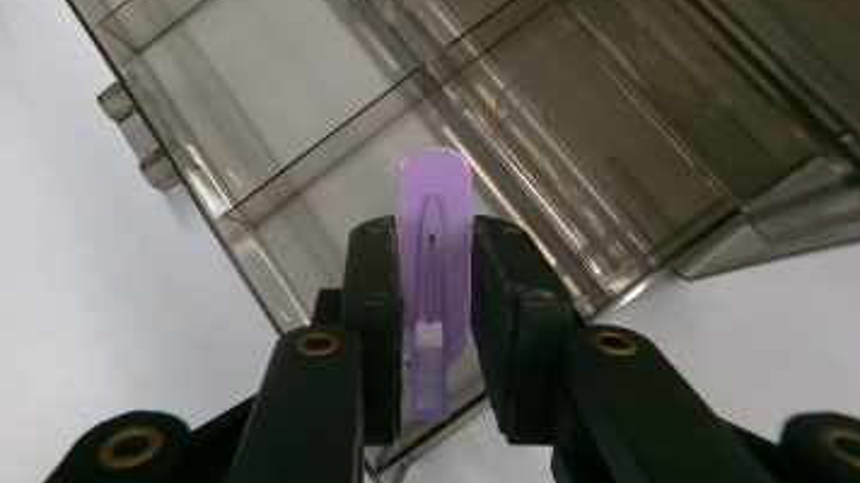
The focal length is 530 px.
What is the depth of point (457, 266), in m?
0.09
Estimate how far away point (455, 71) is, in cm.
15.1
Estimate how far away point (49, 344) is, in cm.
15.4
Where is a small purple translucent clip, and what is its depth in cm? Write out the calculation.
Location: (433, 179)
Edge pixels: (434, 148), (434, 419)
Span in the image = 419 - 148 = 271 px
True span ≈ 4.7 cm
Distance from the camera = focal length · true span / span in the image = 530 · 4.7 / 271 = 9.2 cm
